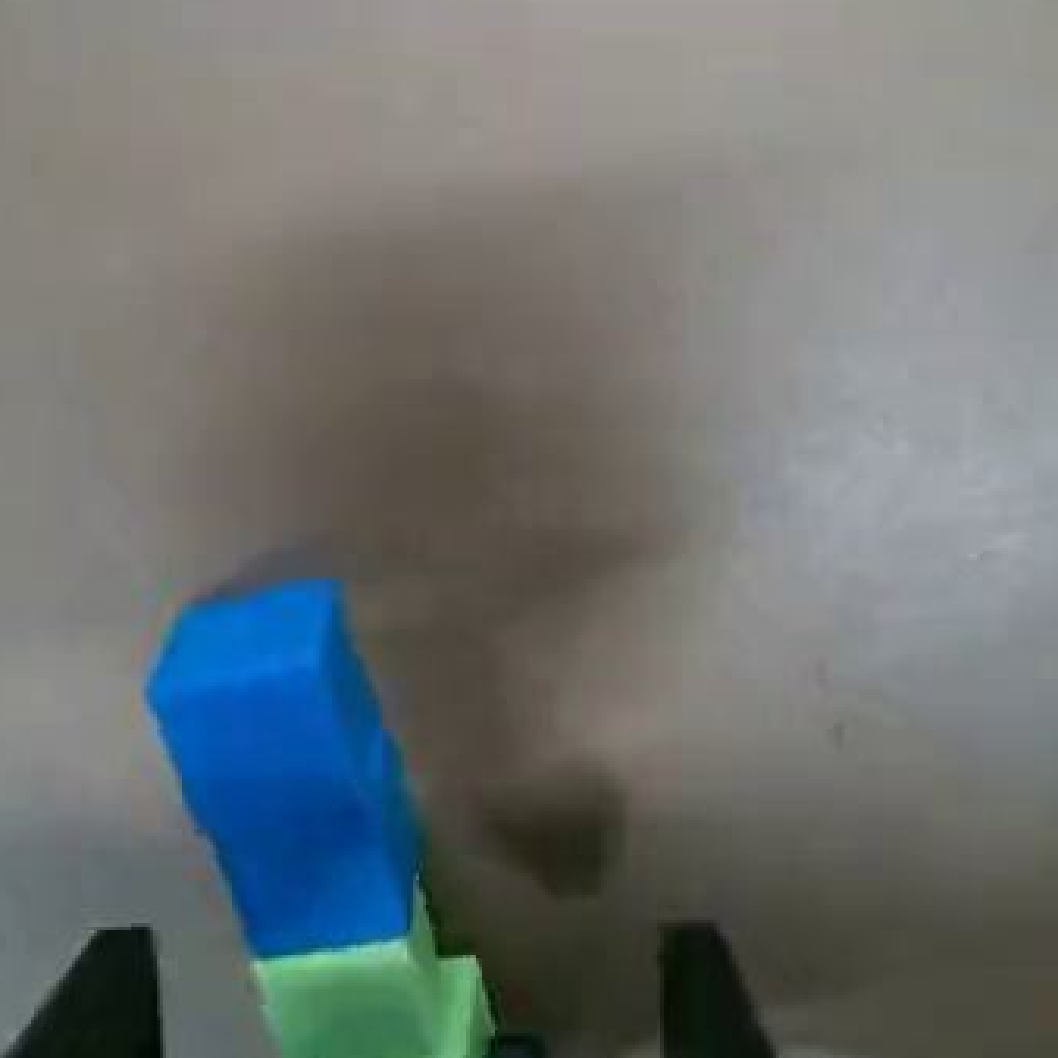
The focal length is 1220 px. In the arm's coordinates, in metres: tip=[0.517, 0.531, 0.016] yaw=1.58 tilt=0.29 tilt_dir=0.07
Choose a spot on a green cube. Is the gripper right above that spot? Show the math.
Green cube: pixel (386, 1056)
Where the gripper would land: (419, 958)
Gap right in the picture ≈ -0.002 m
Gap up in the picture ≈ 0.004 m
Picture right, in the arm's axes = (cos(yaw), sin(yaw)) = (cos(1.58), sin(1.58)) = (-0.009, 1.000)
Picture up, in the arm's axes = (-sin(yaw), cos(yaw)) = (-1.000, -0.009)
Move = gap right × picture right + gap up × picture up = -0.002 × (-0.009, 1.000) + 0.004 × (-1.000, -0.009) = (-0.004, -0.002) m
Target = tip + move = (0.517, 0.531) + (-0.004, -0.002) = (0.513, 0.529) m
Length of the move = √((-0.004)² + (-0.002)²) = 0.004 m
Lined up (within 0.02 m)? 0.004 < 0.02, so yes
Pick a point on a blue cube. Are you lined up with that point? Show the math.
Blue cube: pixel (289, 768)
Where the gripper would land: (419, 958)
Gap right in the picture ≈ -0.011 m
Gap up in the picture ≈ 0.042 m
Picture right, in the arm's axes = (cos(yaw), sin(yaw)) = (cos(1.58), sin(1.58)) = (-0.009, 1.000)
Picture up, in the arm's axes = (-sin(yaw), cos(yaw)) = (-1.000, -0.009)
Move = gap right × picture right + gap up × picture up = -0.011 × (-0.009, 1.000) + 0.042 × (-1.000, -0.009) = (-0.042, -0.011) m
Target = tip + move = (0.517, 0.531) + (-0.042, -0.011) = (0.475, 0.520) m
Length of the move = √((-0.042)² + (-0.011)²) = 0.043 m
Lined up (within 0.02 m)? 0.043 ≥ 0.02, so no
